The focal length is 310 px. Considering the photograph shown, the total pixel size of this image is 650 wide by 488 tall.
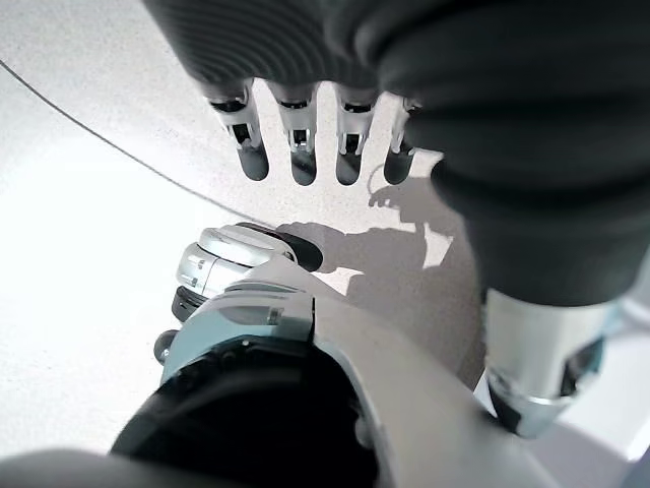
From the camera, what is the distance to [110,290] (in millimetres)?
585

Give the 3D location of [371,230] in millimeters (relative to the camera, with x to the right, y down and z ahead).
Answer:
(113, -87, 692)

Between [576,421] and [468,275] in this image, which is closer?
[576,421]

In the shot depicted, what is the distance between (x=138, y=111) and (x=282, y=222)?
1.020ft

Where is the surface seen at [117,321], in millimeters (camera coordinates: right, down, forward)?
(-382, 99, 593)

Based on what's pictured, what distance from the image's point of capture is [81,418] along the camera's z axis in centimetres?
60.7

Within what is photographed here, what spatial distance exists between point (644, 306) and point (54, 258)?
96.8 centimetres

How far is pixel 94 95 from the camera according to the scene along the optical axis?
54.0 cm

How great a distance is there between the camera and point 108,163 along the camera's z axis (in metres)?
0.559

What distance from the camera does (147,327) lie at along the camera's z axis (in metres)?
0.599

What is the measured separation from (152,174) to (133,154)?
0.146ft

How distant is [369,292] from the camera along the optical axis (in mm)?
703

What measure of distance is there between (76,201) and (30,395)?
0.378 meters

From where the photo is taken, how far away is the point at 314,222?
0.676 metres

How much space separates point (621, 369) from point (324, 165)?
1.956 feet

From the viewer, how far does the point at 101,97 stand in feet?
1.776

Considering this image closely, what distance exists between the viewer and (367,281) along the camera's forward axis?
70.1 cm

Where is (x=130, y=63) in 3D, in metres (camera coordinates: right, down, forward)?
(-0.323, -0.349, 0.538)

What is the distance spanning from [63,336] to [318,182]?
1.875 ft
